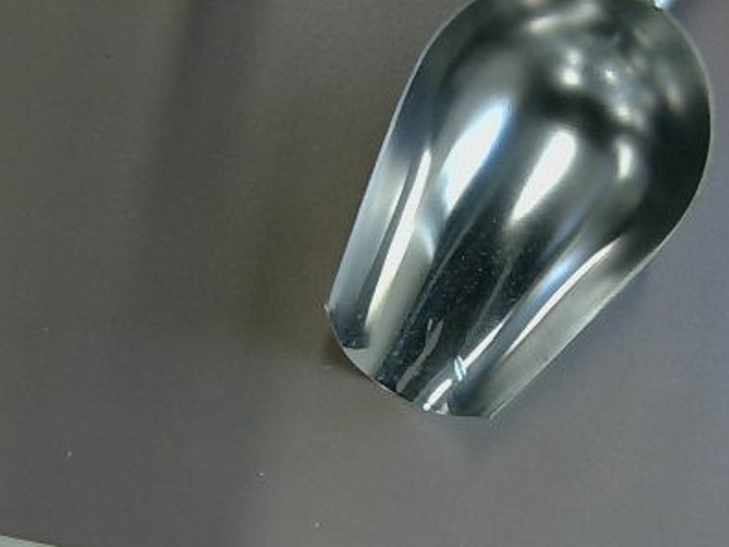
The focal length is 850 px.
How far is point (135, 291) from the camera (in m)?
0.304
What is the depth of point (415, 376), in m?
0.296
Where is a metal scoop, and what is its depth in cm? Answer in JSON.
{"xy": [540, 164], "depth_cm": 28.7}
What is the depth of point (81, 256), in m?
0.302
